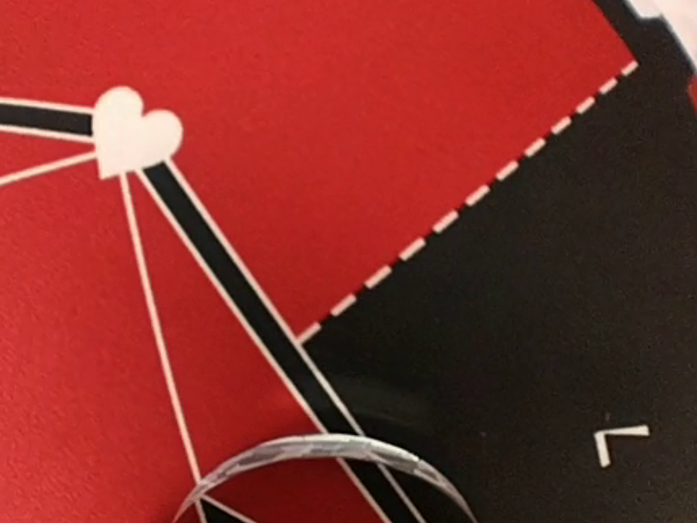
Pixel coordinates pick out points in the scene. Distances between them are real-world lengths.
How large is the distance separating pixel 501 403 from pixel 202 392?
5.4 centimetres

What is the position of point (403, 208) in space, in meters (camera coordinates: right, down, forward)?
(0.009, -0.009, 0.096)

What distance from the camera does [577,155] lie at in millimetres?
100

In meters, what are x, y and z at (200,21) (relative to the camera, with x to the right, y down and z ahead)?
(-0.025, -0.042, 0.090)

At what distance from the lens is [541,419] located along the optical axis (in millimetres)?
100

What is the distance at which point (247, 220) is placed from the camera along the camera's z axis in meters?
0.092

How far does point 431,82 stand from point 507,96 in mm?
15

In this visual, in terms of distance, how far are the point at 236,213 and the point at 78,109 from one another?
34 millimetres

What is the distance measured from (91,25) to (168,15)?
14 mm

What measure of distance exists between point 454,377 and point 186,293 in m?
0.049

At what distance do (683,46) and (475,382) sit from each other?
89 millimetres

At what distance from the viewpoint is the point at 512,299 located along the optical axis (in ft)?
0.324

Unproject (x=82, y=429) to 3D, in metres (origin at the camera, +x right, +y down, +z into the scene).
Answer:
(-0.047, 0.029, 0.088)

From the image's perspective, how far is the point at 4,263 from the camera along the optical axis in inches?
3.36

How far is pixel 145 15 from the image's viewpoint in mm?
88

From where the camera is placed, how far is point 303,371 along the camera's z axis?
0.094m

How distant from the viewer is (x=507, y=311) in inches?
3.89

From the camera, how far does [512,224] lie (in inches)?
3.88
